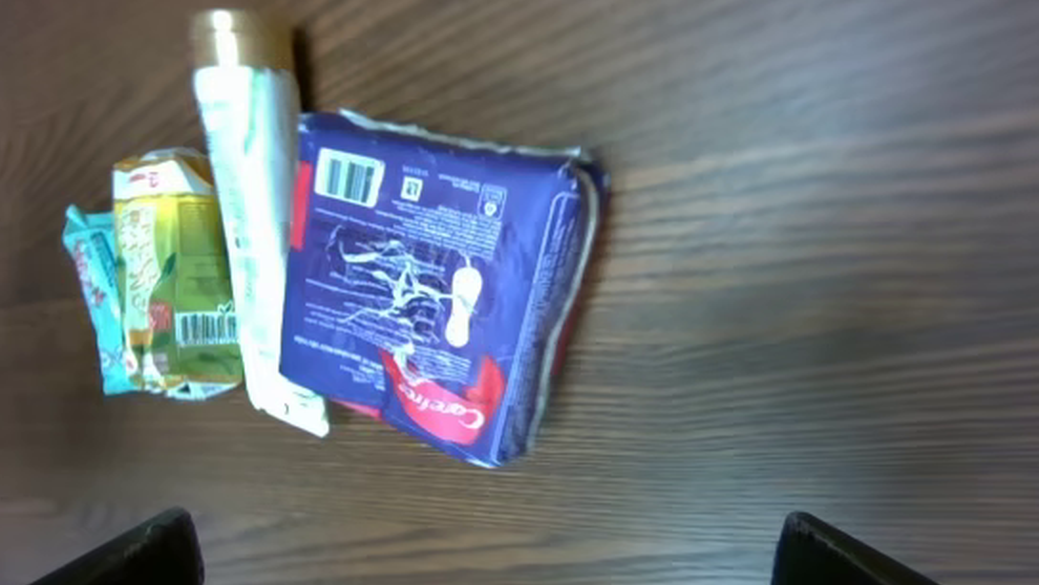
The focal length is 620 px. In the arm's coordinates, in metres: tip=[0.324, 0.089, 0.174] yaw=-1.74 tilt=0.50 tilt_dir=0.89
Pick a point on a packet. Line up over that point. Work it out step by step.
Packet: pixel (88, 236)
Spot straight below the gripper: (676, 328)
Gap right in the picture ≈ -0.346 m
Gap up in the picture ≈ 0.029 m
Picture right, in the arm's axes = (cos(yaw), sin(yaw)) = (cos(-1.74), sin(-1.74)) = (-0.168, -0.986)
Picture up, in the arm's axes = (-sin(yaw), cos(yaw)) = (0.986, -0.168)
Move = gap right × picture right + gap up × picture up = -0.346 × (-0.168, -0.986) + 0.029 × (0.986, -0.168) = (0.087, 0.336) m
New position = tip + move = (0.324, 0.089) + (0.087, 0.336) = (0.411, 0.425) m
Length of the move = √(0.087² + 0.336²) = 0.347 m
Lined up already (within 0.02 m)? 0.347 ≥ 0.02, so no
